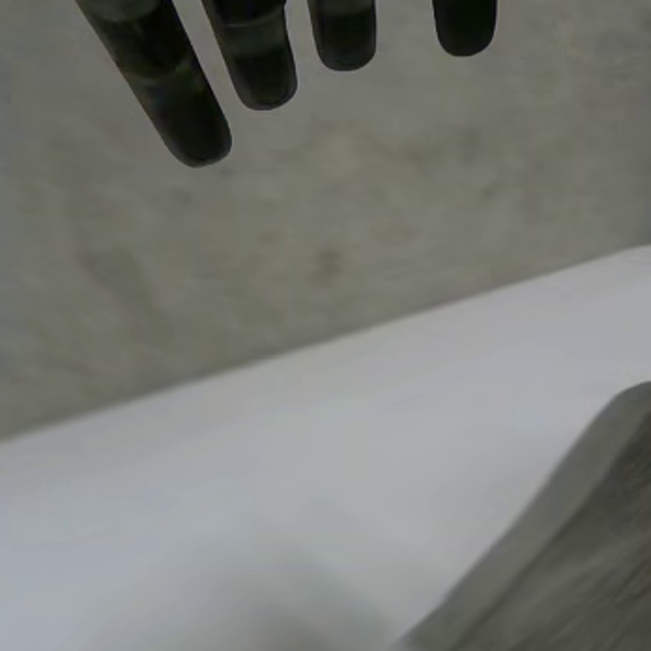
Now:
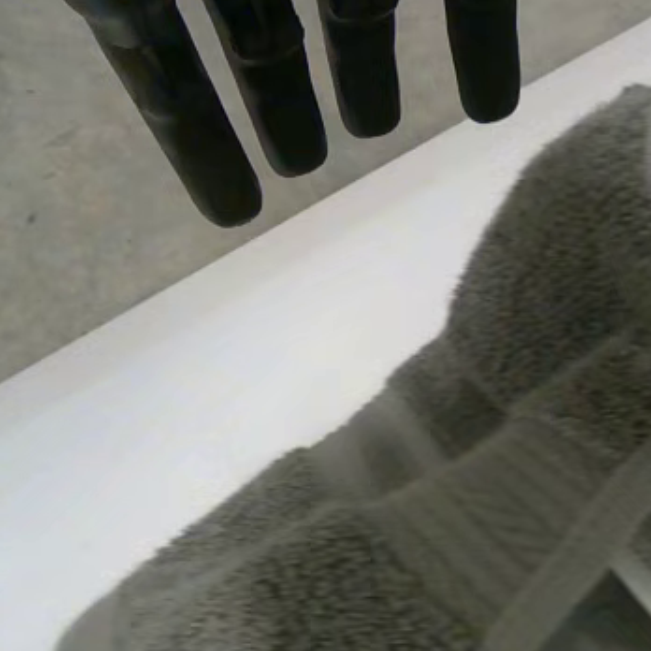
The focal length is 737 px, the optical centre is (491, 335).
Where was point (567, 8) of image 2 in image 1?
[445, 255]
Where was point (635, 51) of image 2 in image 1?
[503, 313]
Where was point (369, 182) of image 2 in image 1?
[178, 397]
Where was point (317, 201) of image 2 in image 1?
[112, 405]
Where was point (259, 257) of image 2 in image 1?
[2, 467]
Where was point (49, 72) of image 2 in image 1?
out of view
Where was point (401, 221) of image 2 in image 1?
[180, 465]
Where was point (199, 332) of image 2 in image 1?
out of view
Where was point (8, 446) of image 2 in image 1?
out of view
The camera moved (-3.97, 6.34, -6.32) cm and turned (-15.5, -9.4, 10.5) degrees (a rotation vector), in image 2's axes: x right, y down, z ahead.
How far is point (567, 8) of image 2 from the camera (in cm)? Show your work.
In image 1: (445, 255)
Lens distortion: small
Without the rotation = (445, 255) rotated by (15.5, 9.4, -10.5) degrees = (533, 41)
Disparity in x = 533 - 567 = -34 px
Pixels from centre = 533 - 491 = 42 px
Depth = (focal length * move right - pixels from centre * move ahead) / disparity = (737 * (-3.97) - 42 * (-6.32)) / (-34) = (-2925.89 - (-265.44)) / (-34) = -2660.45 / (-34) = 78.2 cm
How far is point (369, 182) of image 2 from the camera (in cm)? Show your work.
In image 1: (178, 397)
Lens distortion: small
Without the rotation = (178, 397) rotated by (15.5, 9.4, -10.5) degrees = (309, 242)
Disparity in x = 309 - 369 = -60 px
Pixels from centre = 309 - 491 = -182 px
Depth = (focal length * move right - pixels from centre * move ahead) / disparity = (737 * (-3.97) - (-182) * (-6.32)) / (-60) = (-2925.89 - 1150.24) / (-60) = -4076.13 / (-60) = 67.9 cm
